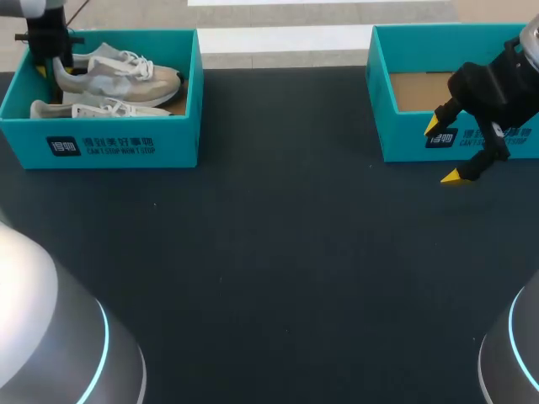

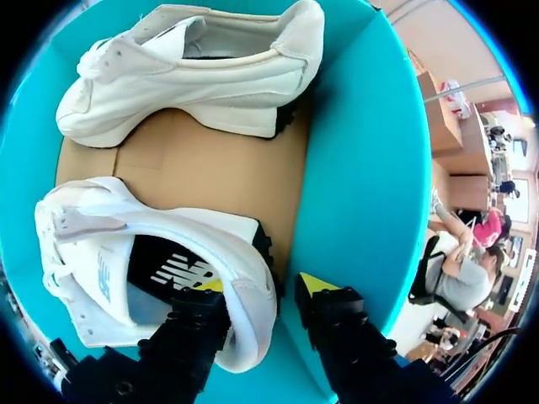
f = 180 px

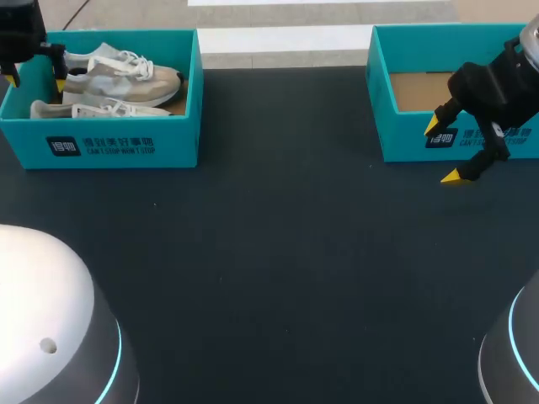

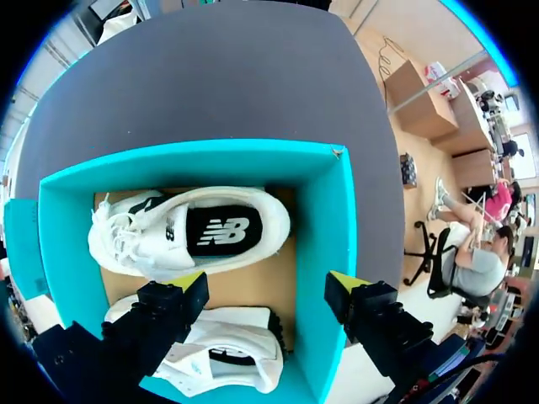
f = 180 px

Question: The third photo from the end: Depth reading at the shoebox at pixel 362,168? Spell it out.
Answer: Four inches.

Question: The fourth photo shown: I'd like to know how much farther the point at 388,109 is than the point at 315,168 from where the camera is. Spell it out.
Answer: Forty inches.

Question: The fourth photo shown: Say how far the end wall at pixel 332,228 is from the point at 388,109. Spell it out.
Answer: Sixty-eight inches.

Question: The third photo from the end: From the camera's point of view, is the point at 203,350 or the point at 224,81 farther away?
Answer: The point at 224,81.

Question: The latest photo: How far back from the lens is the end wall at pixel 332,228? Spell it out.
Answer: Five inches.

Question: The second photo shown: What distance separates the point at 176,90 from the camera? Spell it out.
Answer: Three inches.

